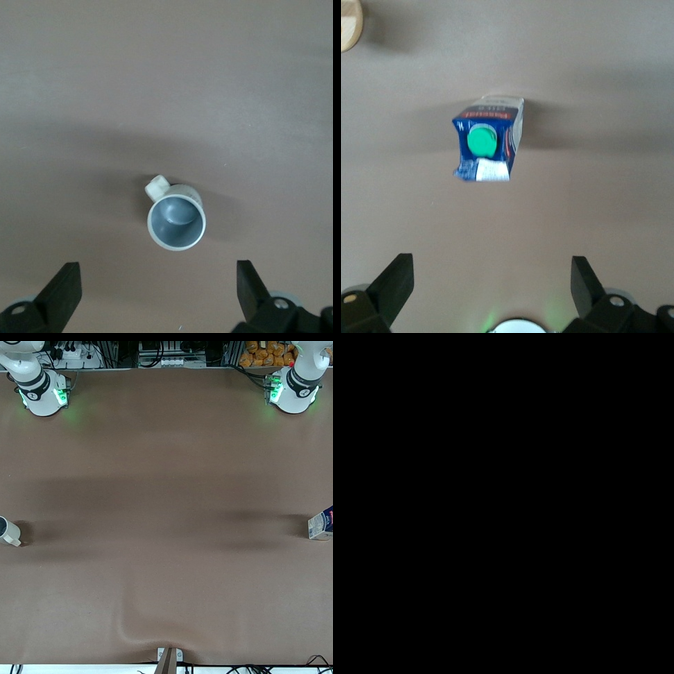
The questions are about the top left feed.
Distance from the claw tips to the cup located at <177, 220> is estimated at 31.0cm.
